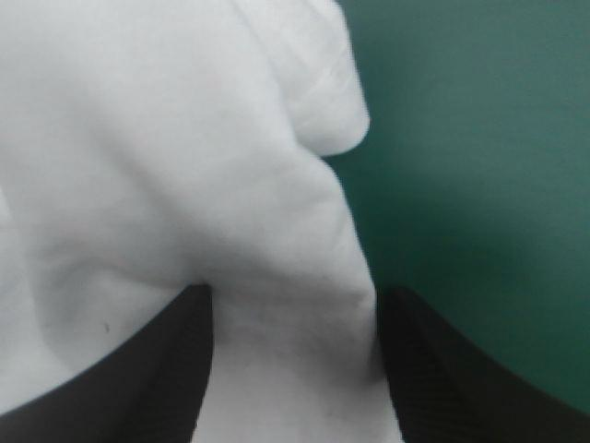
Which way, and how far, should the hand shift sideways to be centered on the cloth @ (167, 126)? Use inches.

1.3in to the left.

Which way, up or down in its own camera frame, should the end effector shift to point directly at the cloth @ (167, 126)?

Up.

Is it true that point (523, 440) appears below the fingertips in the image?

Yes.

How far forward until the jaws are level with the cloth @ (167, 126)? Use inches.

~0.2in.

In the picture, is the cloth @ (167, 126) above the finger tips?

Yes.

